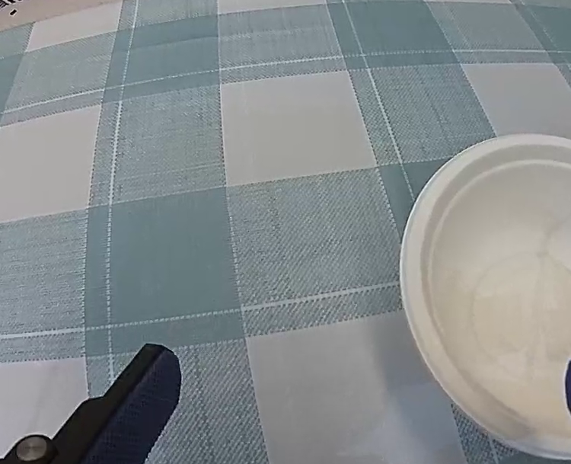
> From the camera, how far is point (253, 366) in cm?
about 22 cm
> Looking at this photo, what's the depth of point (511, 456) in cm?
about 19 cm
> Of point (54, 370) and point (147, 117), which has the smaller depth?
point (54, 370)
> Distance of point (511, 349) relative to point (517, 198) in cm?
about 8 cm
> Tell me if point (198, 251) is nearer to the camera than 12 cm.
nope
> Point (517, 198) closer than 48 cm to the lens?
yep
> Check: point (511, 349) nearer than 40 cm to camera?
yep
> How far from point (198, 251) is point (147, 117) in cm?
about 11 cm
